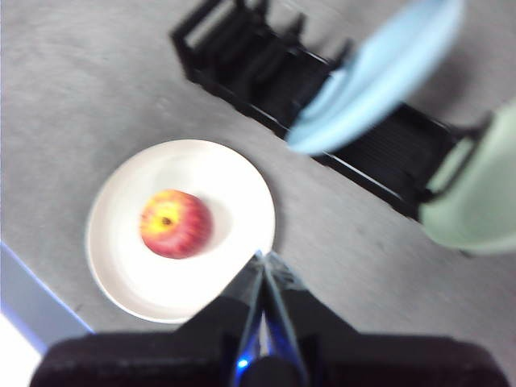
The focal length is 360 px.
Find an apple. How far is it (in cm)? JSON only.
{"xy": [176, 223], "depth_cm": 34.2}
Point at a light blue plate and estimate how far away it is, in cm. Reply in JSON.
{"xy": [357, 102], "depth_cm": 26.8}
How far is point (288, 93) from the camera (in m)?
0.449
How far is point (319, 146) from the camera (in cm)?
30.7
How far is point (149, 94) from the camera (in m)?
0.471
